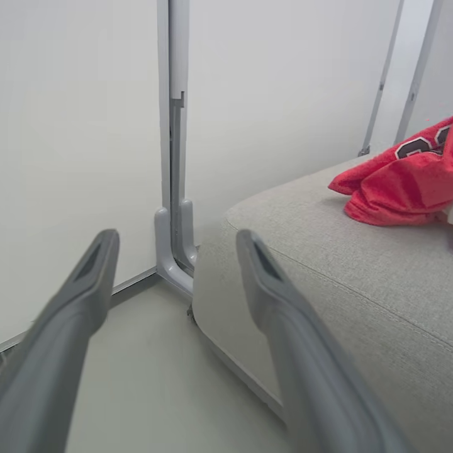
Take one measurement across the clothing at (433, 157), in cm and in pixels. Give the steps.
Actual size ≈ 13.1 cm
Edges: (415, 224), (444, 120)
Size in pixels = √((444 − 415)² + (224 − 120)²) = 108 px
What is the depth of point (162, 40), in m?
0.586
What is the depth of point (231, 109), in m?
0.774
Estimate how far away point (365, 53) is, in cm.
109.6
